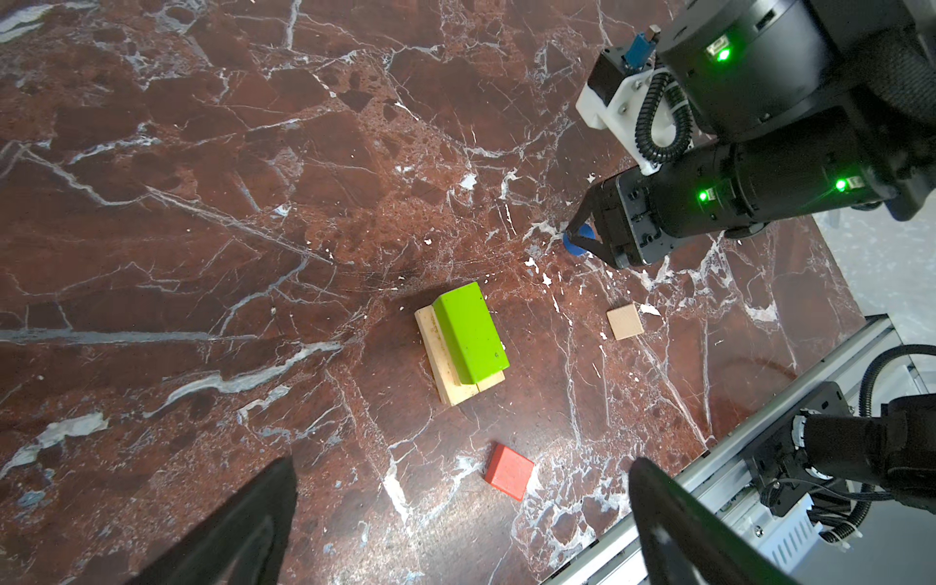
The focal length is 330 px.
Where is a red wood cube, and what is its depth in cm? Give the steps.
Pixel: (512, 468)
Opposite edges: (491, 461), (527, 482)
Apparent size = sqrt((527 - 491)^2 + (482 - 461)^2) = 42 px
Real size ≈ 3.5 cm
Distance = focal length * real size / apparent size = 330 * 3.5 / 42 = 27.5 cm
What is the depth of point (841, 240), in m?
0.54
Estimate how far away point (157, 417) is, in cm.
22.0
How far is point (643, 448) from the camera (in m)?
0.33
